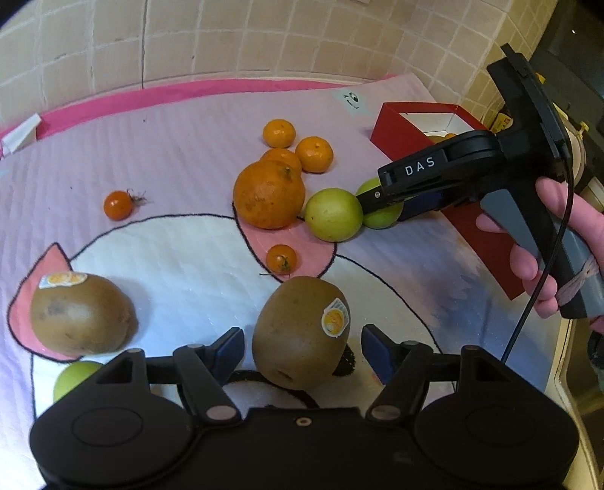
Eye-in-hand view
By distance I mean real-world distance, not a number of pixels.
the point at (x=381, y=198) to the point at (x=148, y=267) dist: 178 mm
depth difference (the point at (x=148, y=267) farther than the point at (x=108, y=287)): 45 mm
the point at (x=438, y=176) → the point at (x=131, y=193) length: 243 mm
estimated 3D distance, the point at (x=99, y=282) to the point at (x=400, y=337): 203 mm
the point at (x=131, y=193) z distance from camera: 207 mm
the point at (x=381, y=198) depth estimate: 206 mm
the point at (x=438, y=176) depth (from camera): 163 mm
